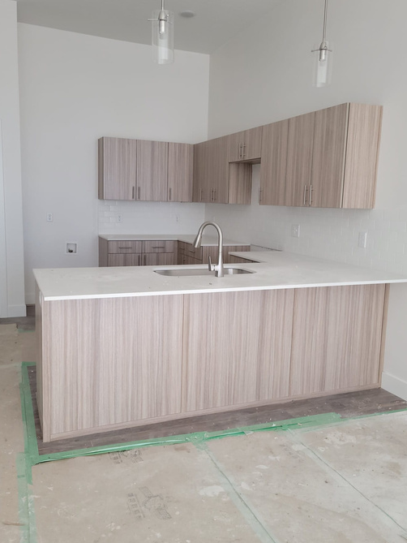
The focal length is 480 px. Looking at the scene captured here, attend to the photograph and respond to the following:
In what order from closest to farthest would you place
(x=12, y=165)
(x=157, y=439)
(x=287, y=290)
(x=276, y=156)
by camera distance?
1. (x=157, y=439)
2. (x=287, y=290)
3. (x=276, y=156)
4. (x=12, y=165)

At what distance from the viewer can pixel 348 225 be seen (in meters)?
3.86

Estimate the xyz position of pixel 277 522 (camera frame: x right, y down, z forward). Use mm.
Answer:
(310, 1047, 2006)

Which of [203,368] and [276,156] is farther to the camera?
[276,156]

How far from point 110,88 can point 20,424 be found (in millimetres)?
4396

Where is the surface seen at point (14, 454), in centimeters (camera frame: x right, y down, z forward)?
(-97, 94, 248)

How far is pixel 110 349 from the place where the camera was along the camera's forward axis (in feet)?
8.92

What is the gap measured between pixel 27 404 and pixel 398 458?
7.28ft

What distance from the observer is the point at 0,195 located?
506cm

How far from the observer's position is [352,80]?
147 inches

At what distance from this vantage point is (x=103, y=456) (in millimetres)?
2475

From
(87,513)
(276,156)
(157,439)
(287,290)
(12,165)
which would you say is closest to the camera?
(87,513)

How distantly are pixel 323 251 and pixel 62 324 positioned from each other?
244cm

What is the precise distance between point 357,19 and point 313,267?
1918mm

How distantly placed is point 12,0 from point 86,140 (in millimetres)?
1602

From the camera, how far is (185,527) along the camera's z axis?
6.42 feet

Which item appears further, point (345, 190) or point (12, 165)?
point (12, 165)

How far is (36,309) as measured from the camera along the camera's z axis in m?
2.92

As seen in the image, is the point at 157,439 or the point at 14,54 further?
the point at 14,54

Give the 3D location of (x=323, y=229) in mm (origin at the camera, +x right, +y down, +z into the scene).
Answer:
(1044, -365, 4153)

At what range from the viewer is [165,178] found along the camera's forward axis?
5938 millimetres

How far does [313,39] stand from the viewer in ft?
13.8

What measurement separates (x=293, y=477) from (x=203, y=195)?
12.9ft
